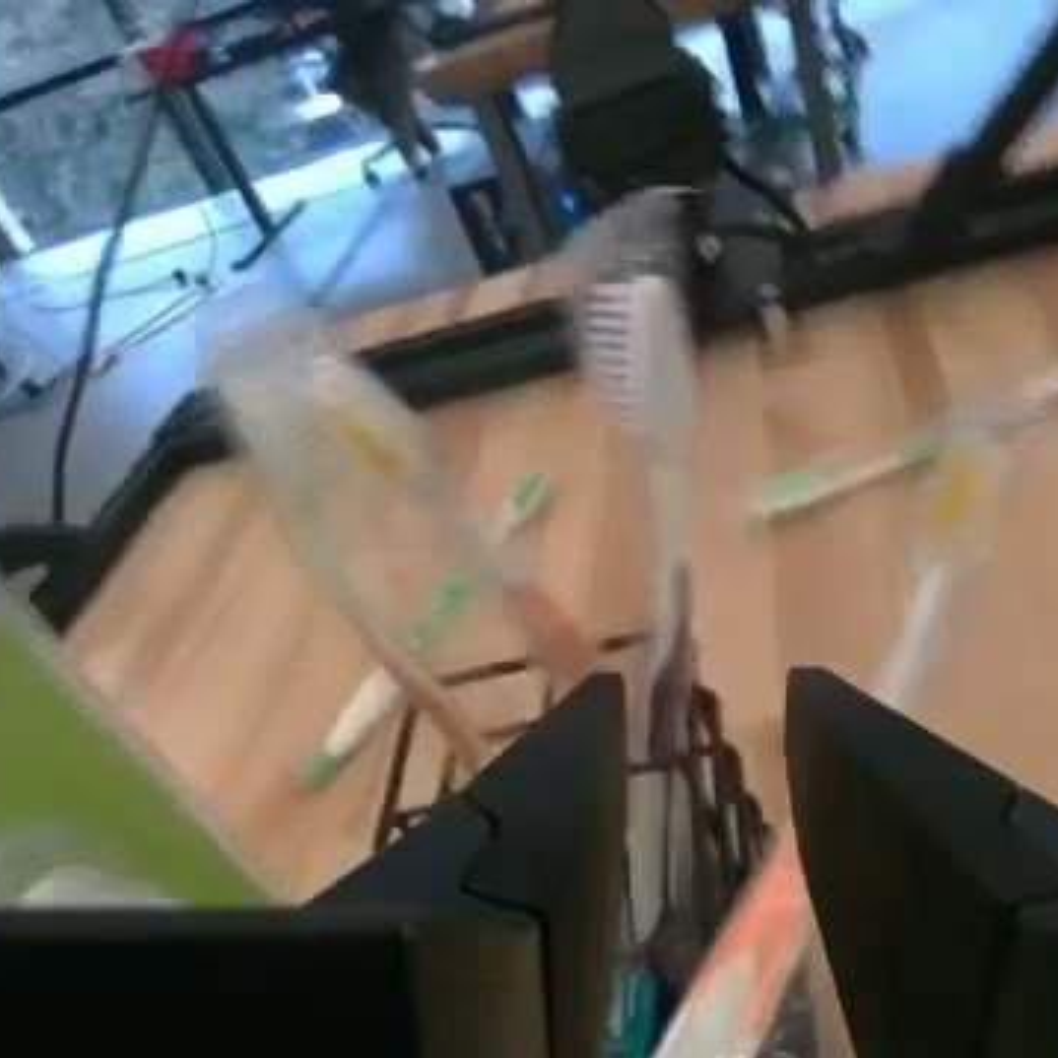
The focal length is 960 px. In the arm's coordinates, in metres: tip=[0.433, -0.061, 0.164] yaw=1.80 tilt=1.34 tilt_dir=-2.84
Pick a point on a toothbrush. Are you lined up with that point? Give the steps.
Toothbrush: at (802, 489)
Where the gripper would land, going straight down: below the picture
Gap right in the picture ≈ 0.021 m
Gap up in the picture ≈ 0.280 m
Picture right, in the arm's axes = (cos(yaw), sin(yaw)) = (cos(1.80), sin(1.80)) = (-0.227, 0.974)
Picture up, in the arm's axes = (-sin(yaw), cos(yaw)) = (-0.974, -0.227)
Move = gap right × picture right + gap up × picture up = 0.021 × (-0.227, 0.974) + 0.280 × (-0.974, -0.227) = (-0.277, -0.043) m
Goal = tip + move = (0.433, -0.061) + (-0.277, -0.043) = (0.156, -0.104) m
Distance to move = √((-0.277)² + (-0.043)²) = 0.280 m
Lined up (within 0.02 m)? 0.280 ≥ 0.02, so no
